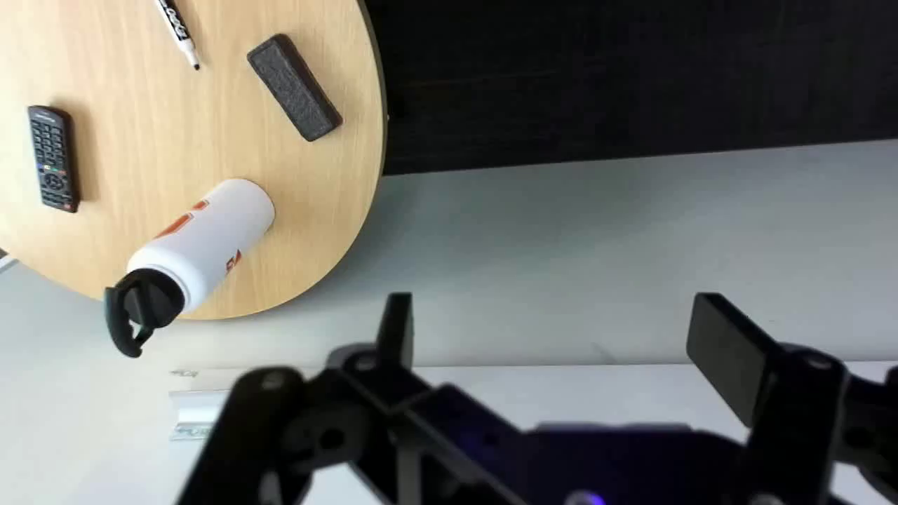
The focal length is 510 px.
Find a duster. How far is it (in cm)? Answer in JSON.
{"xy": [295, 87], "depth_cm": 62.4}
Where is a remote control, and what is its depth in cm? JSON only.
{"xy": [51, 158], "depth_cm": 74.5}
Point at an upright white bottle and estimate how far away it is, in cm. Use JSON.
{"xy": [211, 239], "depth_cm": 63.4}
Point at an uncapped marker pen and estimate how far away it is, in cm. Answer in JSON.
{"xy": [177, 29], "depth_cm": 62.6}
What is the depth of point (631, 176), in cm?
119.9
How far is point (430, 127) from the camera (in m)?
1.459
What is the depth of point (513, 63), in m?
1.356
